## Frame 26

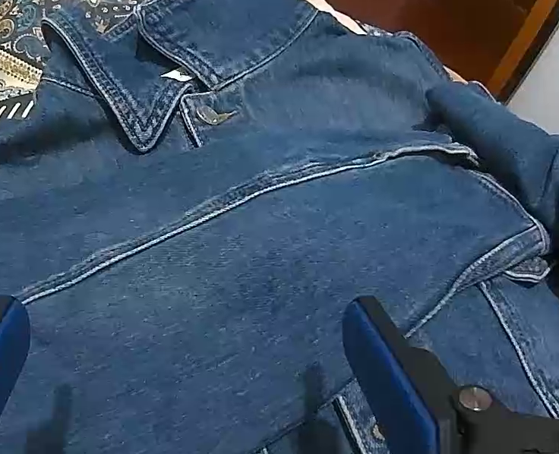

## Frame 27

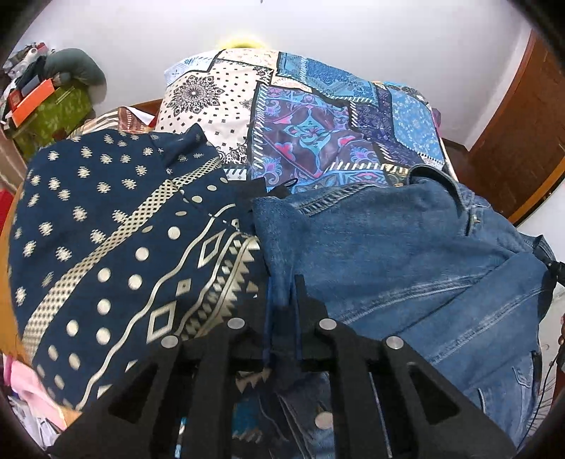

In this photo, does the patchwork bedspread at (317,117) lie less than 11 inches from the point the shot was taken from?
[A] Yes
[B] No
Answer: B
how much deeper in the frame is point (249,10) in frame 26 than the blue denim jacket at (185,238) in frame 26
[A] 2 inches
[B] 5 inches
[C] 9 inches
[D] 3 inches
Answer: D
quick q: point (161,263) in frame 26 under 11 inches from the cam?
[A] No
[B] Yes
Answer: B
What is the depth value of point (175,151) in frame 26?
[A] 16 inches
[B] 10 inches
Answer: B
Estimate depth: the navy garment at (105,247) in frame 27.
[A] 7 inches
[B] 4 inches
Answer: B
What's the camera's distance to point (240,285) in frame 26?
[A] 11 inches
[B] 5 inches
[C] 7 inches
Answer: C
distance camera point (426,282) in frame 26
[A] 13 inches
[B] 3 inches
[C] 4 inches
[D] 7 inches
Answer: D
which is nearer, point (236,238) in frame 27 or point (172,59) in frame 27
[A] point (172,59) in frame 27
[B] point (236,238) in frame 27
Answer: B
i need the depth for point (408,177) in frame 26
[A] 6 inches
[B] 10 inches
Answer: B
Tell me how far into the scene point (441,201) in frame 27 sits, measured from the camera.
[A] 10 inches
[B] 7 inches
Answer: B
